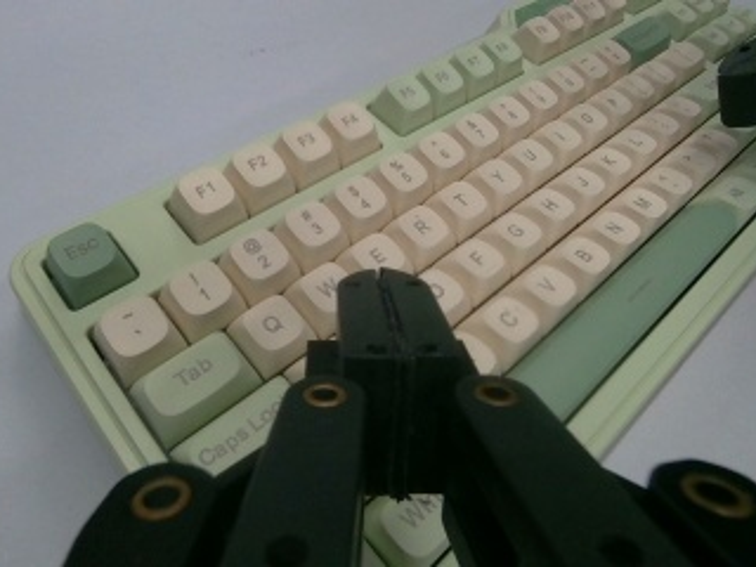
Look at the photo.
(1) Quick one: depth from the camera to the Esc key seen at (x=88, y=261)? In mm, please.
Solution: 133
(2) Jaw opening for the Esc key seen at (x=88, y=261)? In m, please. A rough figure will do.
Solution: 0.02
